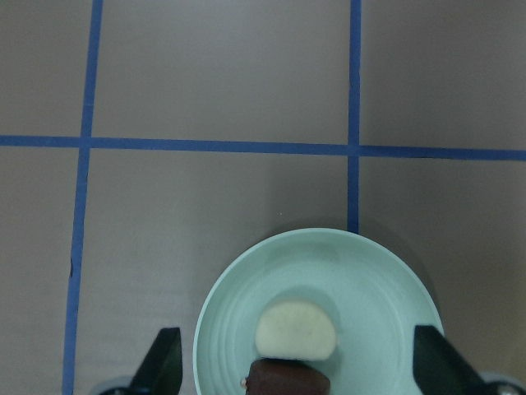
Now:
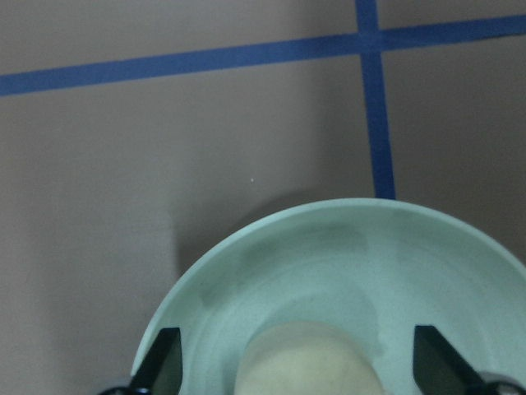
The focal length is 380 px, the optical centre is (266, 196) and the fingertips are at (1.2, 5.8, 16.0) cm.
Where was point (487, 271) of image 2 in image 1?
[403, 282]
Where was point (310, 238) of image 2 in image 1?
[308, 250]
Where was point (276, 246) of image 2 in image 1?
[289, 251]
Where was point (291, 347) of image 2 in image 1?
[290, 302]
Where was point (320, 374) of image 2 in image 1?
[303, 317]
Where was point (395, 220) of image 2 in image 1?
[354, 245]
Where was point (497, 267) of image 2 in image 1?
[407, 280]
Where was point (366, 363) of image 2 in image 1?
[329, 317]
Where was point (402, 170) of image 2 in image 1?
[363, 221]
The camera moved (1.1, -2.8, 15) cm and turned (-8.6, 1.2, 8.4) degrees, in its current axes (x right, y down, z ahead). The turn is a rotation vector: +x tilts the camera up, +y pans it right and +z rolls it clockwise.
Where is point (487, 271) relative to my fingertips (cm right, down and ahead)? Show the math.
Match in image 1: (403, 282)
Lens distortion: small
Corrected for the turn = (403, 282) rotated by (8.6, -1.2, -8.4) degrees = (398, 204)
Disparity in x = 398 − 487 = -89 px
Pixels from centre = 398 − 266 = 132 px
Depth = (focal length × move right − pixels from centre × move ahead) ÷ disparity = (380 × 1.1 − 132 × 15) ÷ (-89) = (418 − 1980) ÷ (-89) = -1562 ÷ (-89) = 17.6 cm
Right of the camera = (x − centre x) × depth ÷ focal length = (487 − 266) × 17.6 ÷ 380 = 10.2 cm
Down from the camera = (y − centre y) × depth ÷ focal length = (271 − 196) × 17.6 ÷ 380 = 3.5 cm
Offset = (right, down, depth) − fingertips = (10.2, 3.5, 17.6) − (1.2, 5.8, 16.0) = (9.0, -2.3, 1.6) cm
Between the fingers? no
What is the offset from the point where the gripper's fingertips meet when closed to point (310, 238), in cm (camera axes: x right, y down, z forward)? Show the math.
Match in image 1: (308, 250)
Lens distortion: small
Corrected for the turn = (308, 250) rotated by (8.6, -1.2, -8.4) degrees = (303, 187)
Disparity in y = 187 − 238 = -51 px
Pixels from centre = 187 − 196 = -9 px
Depth = (focal length × move down − pixels from centre × move ahead) ÷ disparity = (380 × (-2.8) − (-9) × 15) ÷ (-51) = (-1064 − (-135)) ÷ (-51) = -929 ÷ (-51) = 18.2 cm
Right of the camera = (x − centre x) × depth ÷ focal length = (310 − 266) × 18.2 ÷ 380 = 2.1 cm
Down from the camera = (y − centre y) × depth ÷ focal length = (238 − 196) × 18.2 ÷ 380 = 2.0 cm
Offset = (right, down, depth) − fingertips = (2.1, 2.0, 18.2) − (1.2, 5.8, 16.0) = (0.9, -3.8, 2.2) cm
Between the fingers? no
